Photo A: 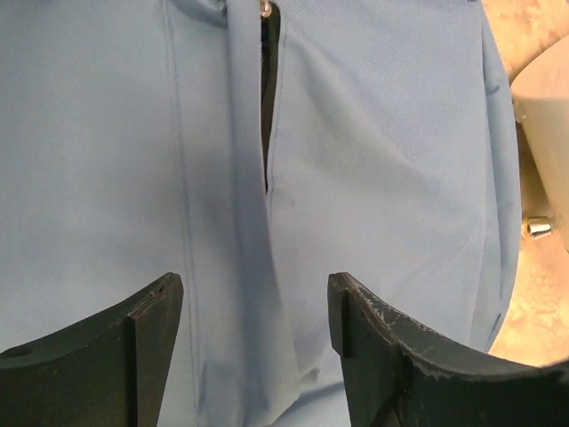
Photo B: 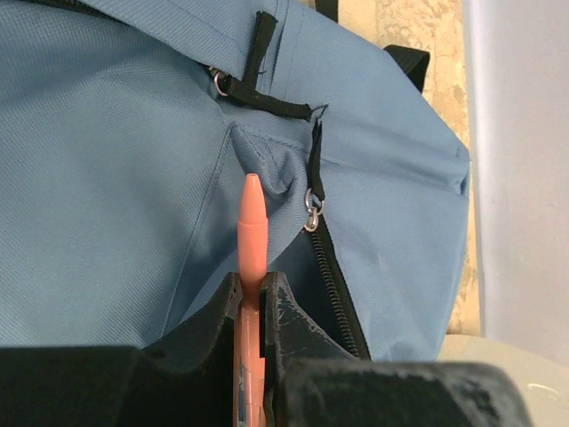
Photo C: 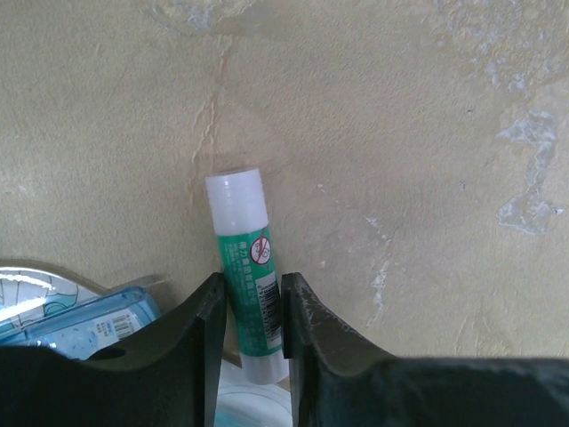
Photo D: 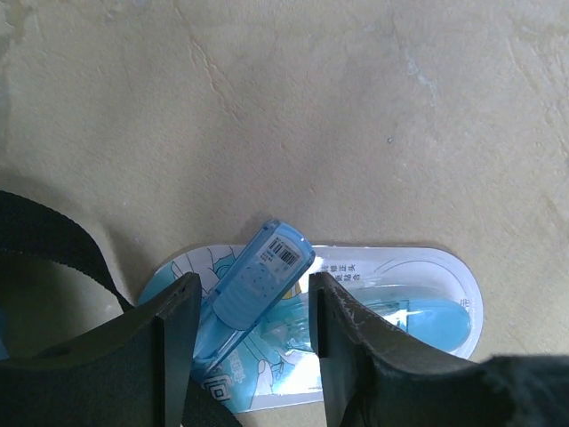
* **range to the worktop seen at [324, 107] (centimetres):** 17.8
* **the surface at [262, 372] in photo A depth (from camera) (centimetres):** 19.1
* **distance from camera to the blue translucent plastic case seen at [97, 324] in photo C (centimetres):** 12.8
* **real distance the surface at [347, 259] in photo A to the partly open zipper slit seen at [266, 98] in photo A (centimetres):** 10.0
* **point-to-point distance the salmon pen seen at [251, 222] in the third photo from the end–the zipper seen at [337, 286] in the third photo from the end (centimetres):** 5.4
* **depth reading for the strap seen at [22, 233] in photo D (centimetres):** 13.8
